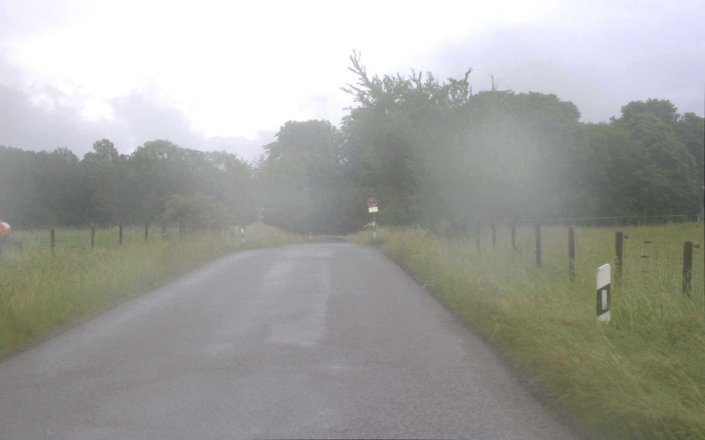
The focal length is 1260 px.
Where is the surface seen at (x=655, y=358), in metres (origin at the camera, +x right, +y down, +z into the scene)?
(2.32, 1.08, 9.58)

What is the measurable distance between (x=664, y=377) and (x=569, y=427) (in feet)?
2.61

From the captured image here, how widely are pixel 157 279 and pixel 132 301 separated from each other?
4.12 meters

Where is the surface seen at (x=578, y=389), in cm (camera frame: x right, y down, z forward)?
(167, 127, 919)

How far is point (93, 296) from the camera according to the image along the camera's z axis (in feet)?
61.2

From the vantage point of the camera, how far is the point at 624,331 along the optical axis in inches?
457

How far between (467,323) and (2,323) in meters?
5.93

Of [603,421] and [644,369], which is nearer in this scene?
[603,421]

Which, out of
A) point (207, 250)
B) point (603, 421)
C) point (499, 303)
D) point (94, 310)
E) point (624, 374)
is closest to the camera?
point (603, 421)

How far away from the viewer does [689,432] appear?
7264 mm

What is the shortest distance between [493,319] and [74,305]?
5.99 metres

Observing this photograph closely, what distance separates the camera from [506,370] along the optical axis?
11.7 metres

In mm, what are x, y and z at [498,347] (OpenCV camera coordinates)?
(1674, 1476, 14206)

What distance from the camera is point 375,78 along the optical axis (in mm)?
56057

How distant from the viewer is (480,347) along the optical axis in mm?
13770

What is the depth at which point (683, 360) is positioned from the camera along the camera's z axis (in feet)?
28.3

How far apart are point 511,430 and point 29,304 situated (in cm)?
747

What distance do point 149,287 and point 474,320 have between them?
331 inches

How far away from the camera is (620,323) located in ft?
38.1

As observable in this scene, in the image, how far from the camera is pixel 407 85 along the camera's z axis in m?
54.9

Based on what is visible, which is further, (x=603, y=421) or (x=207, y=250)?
(x=207, y=250)

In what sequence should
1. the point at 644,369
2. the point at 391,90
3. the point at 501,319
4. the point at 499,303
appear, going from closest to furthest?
the point at 644,369 → the point at 499,303 → the point at 501,319 → the point at 391,90
